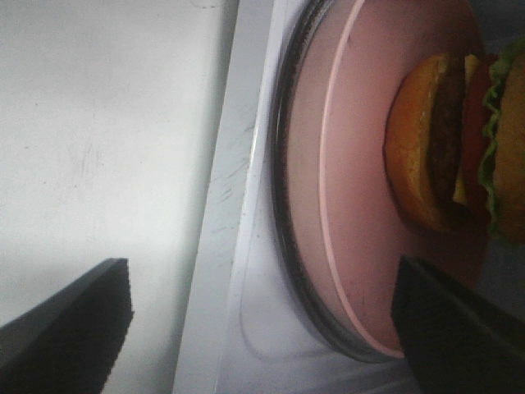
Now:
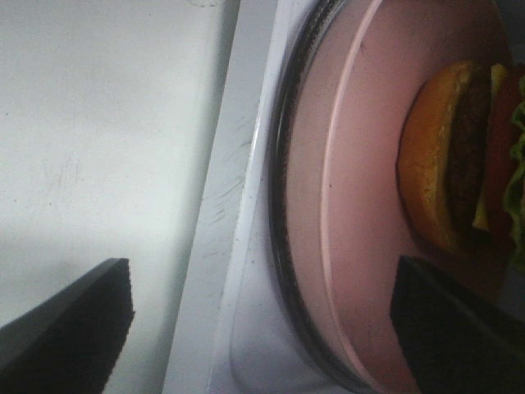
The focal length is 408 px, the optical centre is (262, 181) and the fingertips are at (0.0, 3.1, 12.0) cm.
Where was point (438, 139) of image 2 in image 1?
[420, 123]
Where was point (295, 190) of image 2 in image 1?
[295, 167]
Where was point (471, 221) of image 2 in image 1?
[451, 195]
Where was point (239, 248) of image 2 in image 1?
[245, 222]
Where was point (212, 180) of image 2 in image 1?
[218, 163]
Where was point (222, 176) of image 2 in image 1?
[228, 158]
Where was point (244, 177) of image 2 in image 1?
[249, 158]
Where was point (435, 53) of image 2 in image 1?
[415, 47]
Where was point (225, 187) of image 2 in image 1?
[232, 168]
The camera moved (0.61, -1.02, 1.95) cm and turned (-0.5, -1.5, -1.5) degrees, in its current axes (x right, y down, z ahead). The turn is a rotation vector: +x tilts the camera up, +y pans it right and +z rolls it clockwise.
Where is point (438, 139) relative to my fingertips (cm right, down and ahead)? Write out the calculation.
Same point in image 1: (420, 123)
Lens distortion: small
Without the rotation = (420, 123) rotated by (0.5, 1.5, 1.5) degrees = (434, 123)
Disparity in y = 123 - 139 = -16 px
Pixels from centre = 123 - 181 = -58 px
Depth = (focal length * move down - pixels from centre * move ahead) / disparity = (408 * (-1.02) - (-58) * 1.95) / (-16) = (-416.16 - (-113.1)) / (-16) = -303.06 / (-16) = 18.9 cm
Right of the camera = (x - centre x) * depth / focal length = (438 - 262) * 18.9 / 408 = 8.2 cm
Down from the camera = (y - centre y) * depth / focal length = (139 - 181) * 18.9 / 408 = -1.9 cm
Offset = (right, down, depth) - fingertips = (8.2, -1.9, 18.9) - (0.0, 3.1, 12.0) = (8.2, -5.0, 6.9) cm
Would closing now pinch that exact spot? no
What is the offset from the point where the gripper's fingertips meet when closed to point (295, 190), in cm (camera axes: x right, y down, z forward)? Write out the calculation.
Same point in image 1: (295, 167)
Lens distortion: small
Without the rotation = (295, 167) rotated by (0.5, 1.5, 1.5) degrees = (306, 164)
Disparity in y = 164 - 190 = -26 px
Pixels from centre = 164 - 181 = -17 px
Depth = (focal length * move down - pixels from centre * move ahead) / disparity = (408 * (-1.02) - (-17) * 1.95) / (-26) = (-416.16 - (-33.15)) / (-26) = -383.01 / (-26) = 14.7 cm
Right of the camera = (x - centre x) * depth / focal length = (295 - 262) * 14.7 / 408 = 1.2 cm
Down from the camera = (y - centre y) * depth / focal length = (190 - 181) * 14.7 / 408 = 0.3 cm
Offset = (right, down, depth) - fingertips = (1.2, 0.3, 14.7) - (0.0, 3.1, 12.0) = (1.2, -2.8, 2.7) cm
Would closing now pinch that exact spot? no
